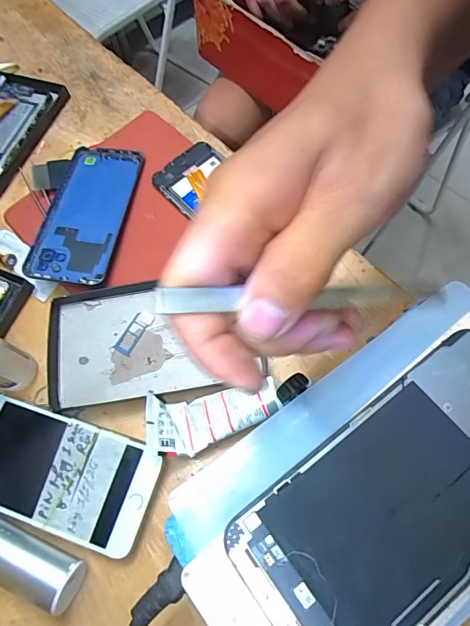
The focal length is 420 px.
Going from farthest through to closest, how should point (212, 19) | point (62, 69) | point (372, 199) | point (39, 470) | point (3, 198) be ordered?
1. point (212, 19)
2. point (62, 69)
3. point (3, 198)
4. point (39, 470)
5. point (372, 199)

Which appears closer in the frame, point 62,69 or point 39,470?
point 39,470

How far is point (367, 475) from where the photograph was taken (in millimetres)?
185

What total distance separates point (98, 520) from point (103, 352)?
128 millimetres

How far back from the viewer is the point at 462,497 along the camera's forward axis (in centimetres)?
17.9

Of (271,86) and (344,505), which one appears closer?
(344,505)

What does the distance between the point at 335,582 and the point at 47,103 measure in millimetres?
532

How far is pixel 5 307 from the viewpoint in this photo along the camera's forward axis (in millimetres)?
375

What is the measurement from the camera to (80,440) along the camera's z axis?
0.317 metres

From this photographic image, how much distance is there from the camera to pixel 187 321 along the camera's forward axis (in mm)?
148

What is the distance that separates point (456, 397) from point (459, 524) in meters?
0.054

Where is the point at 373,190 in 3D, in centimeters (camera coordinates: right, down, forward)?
(4.5, -3.9, 13.4)

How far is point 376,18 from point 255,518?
21.8 cm

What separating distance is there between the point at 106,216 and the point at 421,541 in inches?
14.23

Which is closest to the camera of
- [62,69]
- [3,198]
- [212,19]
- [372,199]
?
[372,199]

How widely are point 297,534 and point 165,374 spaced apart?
0.624ft

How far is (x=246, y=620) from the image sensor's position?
6.64 inches

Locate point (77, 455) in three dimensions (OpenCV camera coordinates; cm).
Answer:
(-11.8, 10.7, 31.4)

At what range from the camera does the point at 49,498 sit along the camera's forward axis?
0.991 ft

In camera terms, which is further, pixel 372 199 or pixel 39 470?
pixel 39 470

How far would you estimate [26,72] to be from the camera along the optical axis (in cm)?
49.9

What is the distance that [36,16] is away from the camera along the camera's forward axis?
0.535m

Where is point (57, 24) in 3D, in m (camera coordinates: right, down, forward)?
(-0.226, -0.366, 0.529)
